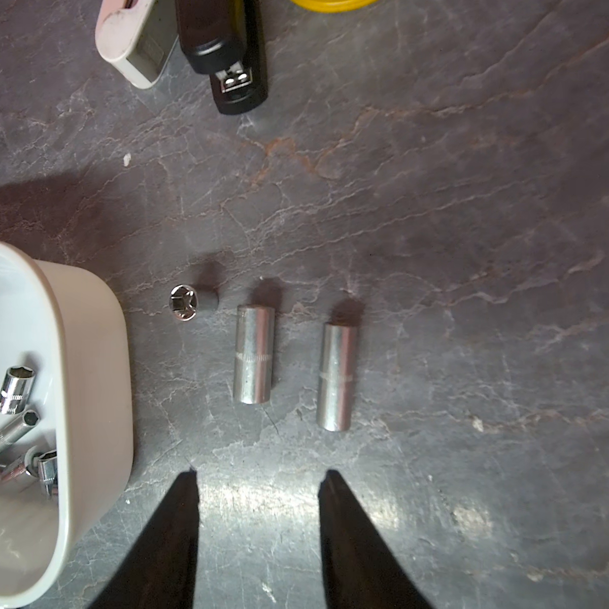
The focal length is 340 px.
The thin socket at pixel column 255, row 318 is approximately 1.9 cm in width.
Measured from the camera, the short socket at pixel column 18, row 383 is 22.9 cm away.
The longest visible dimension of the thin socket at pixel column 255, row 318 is 4.7 cm.
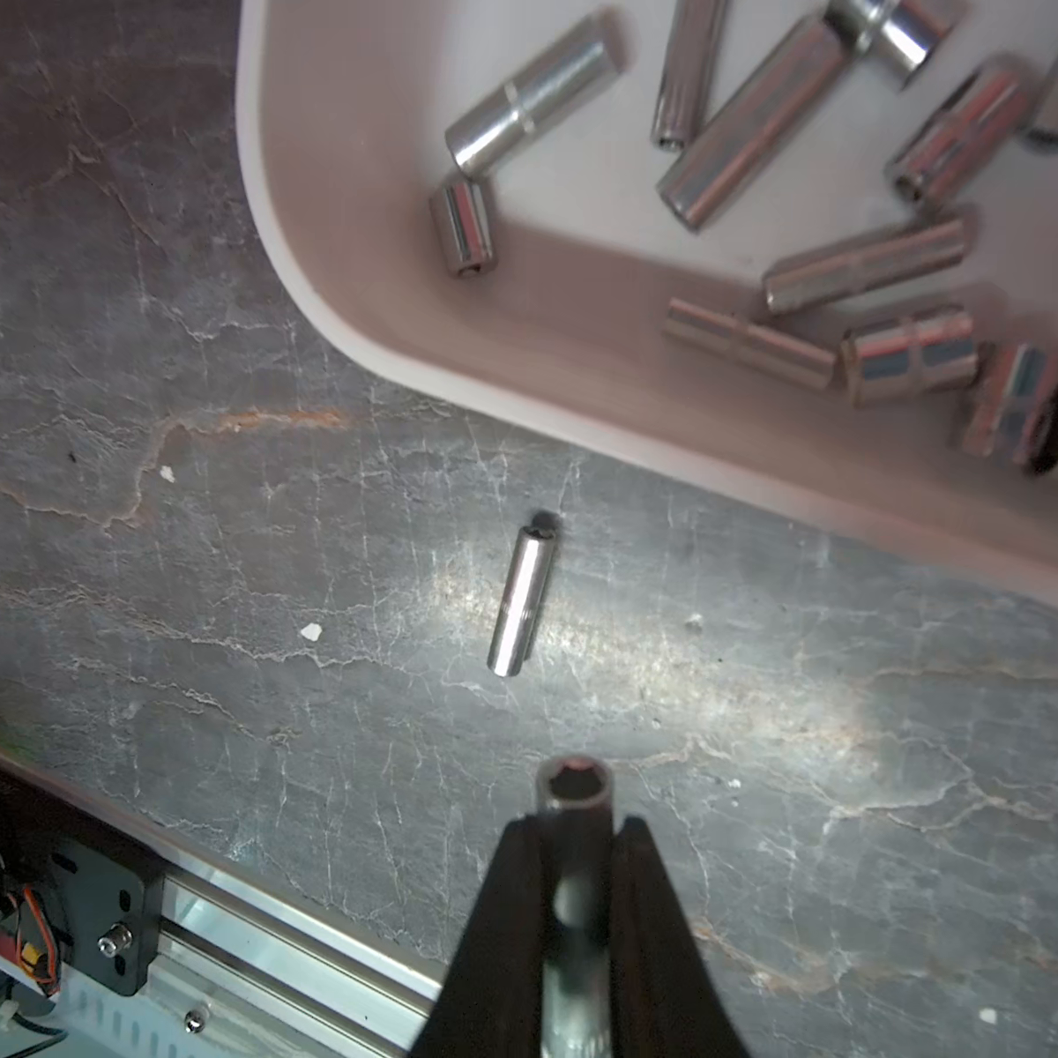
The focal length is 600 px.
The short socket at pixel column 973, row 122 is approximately 1.7 cm in width.
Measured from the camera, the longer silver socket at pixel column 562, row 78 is 16.7 cm away.
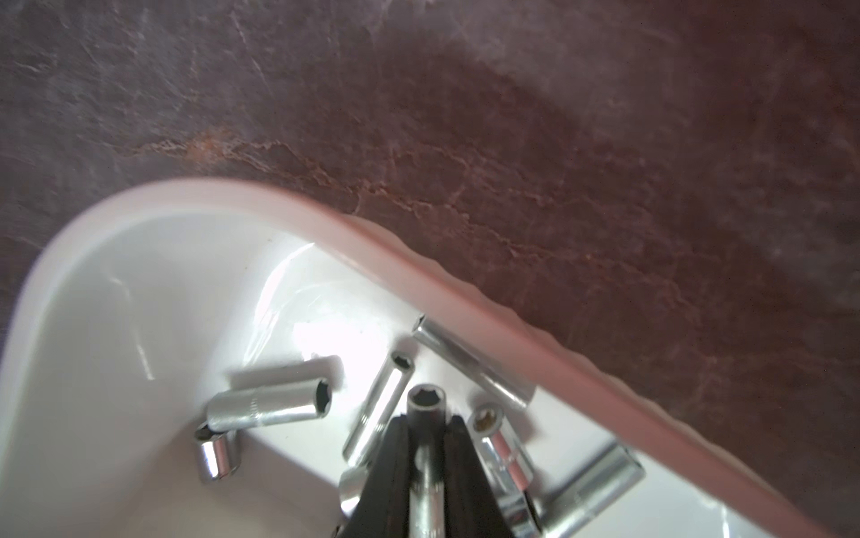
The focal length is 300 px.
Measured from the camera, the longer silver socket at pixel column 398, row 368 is 12.0 cm away.
